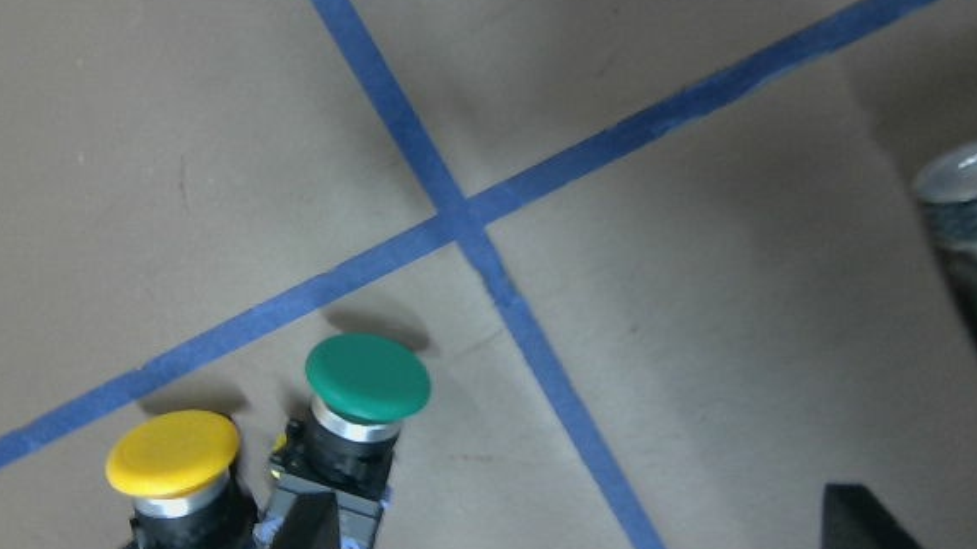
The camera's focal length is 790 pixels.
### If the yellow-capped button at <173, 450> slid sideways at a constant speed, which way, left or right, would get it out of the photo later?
Right

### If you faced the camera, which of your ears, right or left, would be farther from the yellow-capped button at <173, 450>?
Left

